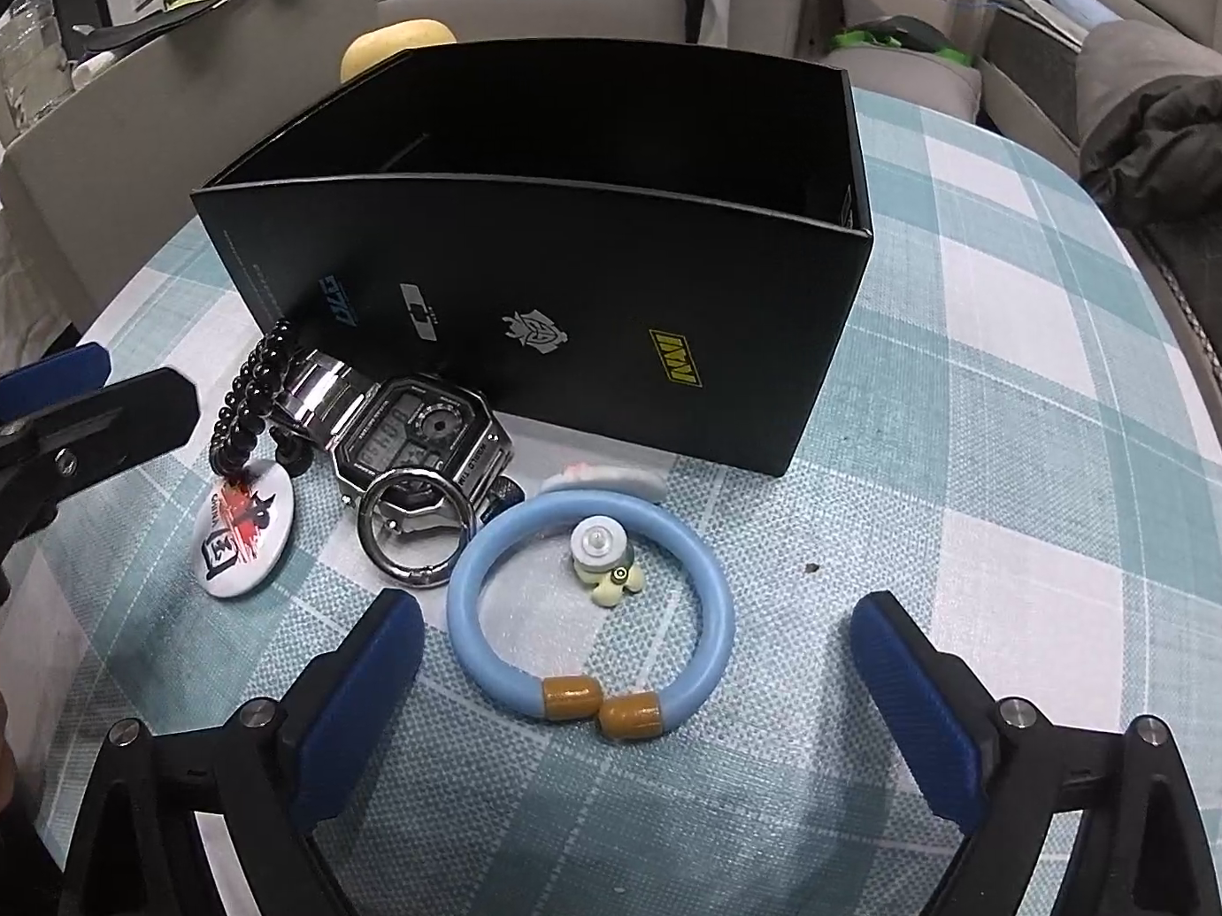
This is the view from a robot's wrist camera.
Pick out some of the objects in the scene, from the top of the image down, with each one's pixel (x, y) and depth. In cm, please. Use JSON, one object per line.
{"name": "black box", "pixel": [665, 246], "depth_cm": 9.1}
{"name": "silver digital watch", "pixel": [412, 454], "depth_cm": 12.5}
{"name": "white round badge", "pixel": [242, 529], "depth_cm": 11.7}
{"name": "small turtle figurine", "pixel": [603, 558], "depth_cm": 11.4}
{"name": "silver metal ring", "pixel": [434, 575], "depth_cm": 11.7}

